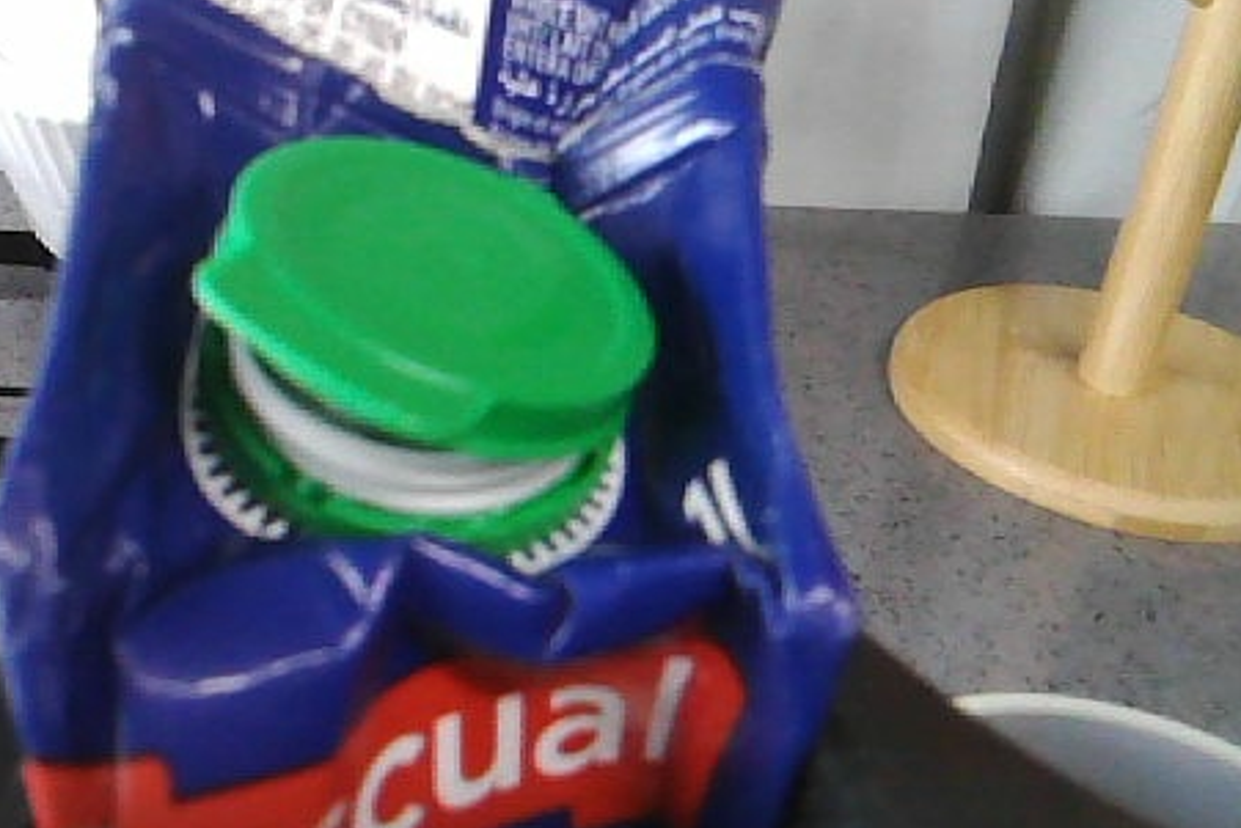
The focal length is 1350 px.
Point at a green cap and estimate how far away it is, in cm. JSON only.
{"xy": [408, 281], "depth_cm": 7.9}
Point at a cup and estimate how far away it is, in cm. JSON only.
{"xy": [1154, 766], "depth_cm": 19.2}
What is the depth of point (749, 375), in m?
0.081
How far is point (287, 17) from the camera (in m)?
0.096
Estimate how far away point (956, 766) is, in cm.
7.6
